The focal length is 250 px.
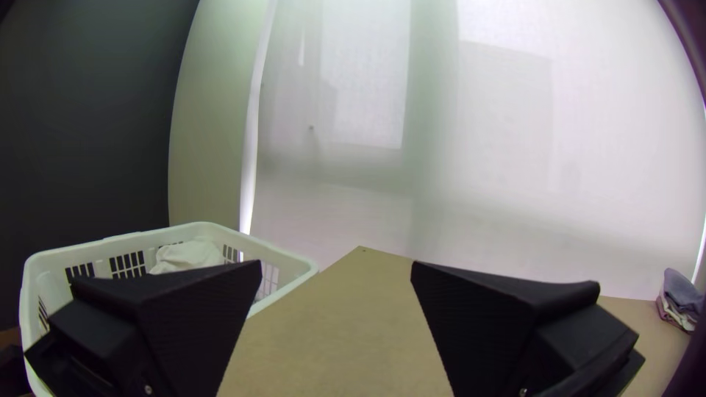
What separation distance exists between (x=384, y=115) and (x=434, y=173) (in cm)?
18.8

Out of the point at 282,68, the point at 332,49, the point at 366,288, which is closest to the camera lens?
the point at 366,288

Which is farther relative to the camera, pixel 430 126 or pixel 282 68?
pixel 282 68

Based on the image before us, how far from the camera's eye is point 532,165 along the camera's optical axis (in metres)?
0.463

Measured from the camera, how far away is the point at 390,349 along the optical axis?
10.24 inches

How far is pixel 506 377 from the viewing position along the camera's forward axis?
0.043m

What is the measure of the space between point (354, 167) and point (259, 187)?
32.7cm

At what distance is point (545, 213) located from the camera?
460mm

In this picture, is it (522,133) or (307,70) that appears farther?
(307,70)

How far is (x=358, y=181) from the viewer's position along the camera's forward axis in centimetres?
64.9

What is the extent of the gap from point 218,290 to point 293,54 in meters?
0.778

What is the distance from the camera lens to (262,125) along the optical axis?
0.752 meters

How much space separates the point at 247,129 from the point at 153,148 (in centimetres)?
55.0

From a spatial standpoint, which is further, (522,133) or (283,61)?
(283,61)

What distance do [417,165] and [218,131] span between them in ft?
2.259

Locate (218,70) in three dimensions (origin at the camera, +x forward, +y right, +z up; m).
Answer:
(0.804, -0.447, 0.511)

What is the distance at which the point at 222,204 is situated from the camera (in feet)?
2.830

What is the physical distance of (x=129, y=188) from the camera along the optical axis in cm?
83.3

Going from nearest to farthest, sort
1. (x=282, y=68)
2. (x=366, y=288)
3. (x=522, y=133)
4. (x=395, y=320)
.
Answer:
1. (x=395, y=320)
2. (x=366, y=288)
3. (x=522, y=133)
4. (x=282, y=68)

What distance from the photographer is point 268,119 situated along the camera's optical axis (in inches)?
29.17

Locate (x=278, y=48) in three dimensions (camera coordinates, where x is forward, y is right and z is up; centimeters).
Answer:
(69.2, -18.2, 49.5)

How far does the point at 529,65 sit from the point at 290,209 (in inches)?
30.94

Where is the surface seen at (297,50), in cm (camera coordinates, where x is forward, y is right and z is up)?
(66.6, -11.5, 46.5)
